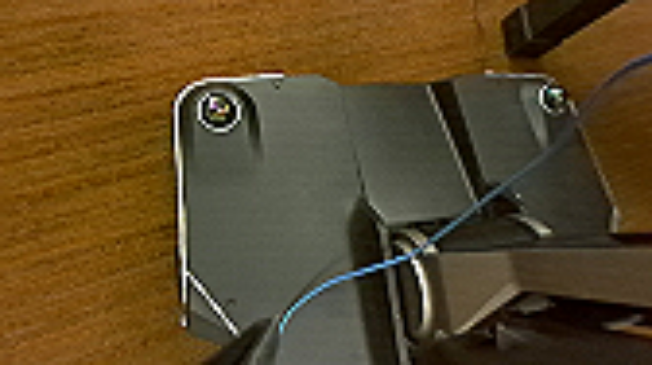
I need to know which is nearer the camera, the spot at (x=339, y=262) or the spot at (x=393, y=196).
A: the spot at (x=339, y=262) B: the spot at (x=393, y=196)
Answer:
A: the spot at (x=339, y=262)
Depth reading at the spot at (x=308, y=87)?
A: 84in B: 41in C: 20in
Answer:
C: 20in
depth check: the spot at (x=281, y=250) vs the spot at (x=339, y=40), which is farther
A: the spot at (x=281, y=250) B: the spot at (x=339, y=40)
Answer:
B: the spot at (x=339, y=40)
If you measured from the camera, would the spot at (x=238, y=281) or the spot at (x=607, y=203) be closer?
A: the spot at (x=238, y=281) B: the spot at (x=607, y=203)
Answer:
A: the spot at (x=238, y=281)
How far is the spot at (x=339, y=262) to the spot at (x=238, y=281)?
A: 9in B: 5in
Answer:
B: 5in
